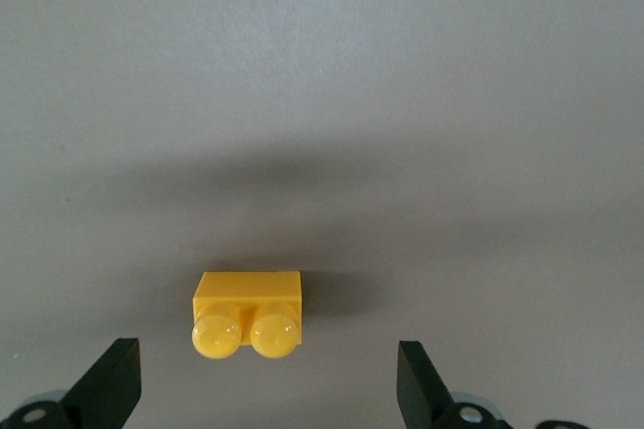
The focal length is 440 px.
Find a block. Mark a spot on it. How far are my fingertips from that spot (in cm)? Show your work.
Where the fingertips would meet: at (270, 350), depth ≈ 16.4 cm
Block: at (241, 307), depth ≈ 25.7 cm
Ahead = object depth - fingertip depth = 25.7 - 16.4 = 9.3 cm
Right of the fingertips ≈ -2.3 cm
Down from the fingertips ≈ 0.9 cm
Total distance = sqrt(ahead^2 + right^2 + down^2) = sqrt(9.3^2 + (-2.3)^2 + 0.9^2) = 9.6 cm
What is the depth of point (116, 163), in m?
0.265
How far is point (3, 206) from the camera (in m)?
0.268
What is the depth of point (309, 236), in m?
0.282
